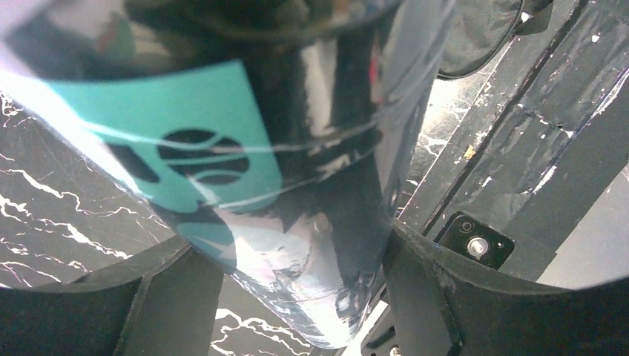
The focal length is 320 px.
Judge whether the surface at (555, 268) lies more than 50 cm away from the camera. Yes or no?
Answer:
No
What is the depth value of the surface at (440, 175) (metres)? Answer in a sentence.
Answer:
The surface at (440, 175) lies at roughly 0.320 m from the camera.
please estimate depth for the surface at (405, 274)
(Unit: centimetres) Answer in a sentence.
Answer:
The camera is separated from the surface at (405, 274) by 10.8 cm.
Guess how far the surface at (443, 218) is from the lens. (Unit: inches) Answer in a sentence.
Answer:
The distance from the camera to the surface at (443, 218) is 13.0 in.
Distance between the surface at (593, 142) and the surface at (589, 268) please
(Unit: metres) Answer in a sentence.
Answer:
The surface at (589, 268) lies at a distance from the surface at (593, 142) of about 0.132 m.
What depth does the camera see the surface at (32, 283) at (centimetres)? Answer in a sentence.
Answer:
Relative to the camera, the surface at (32, 283) sits at a depth of 38.3 cm.
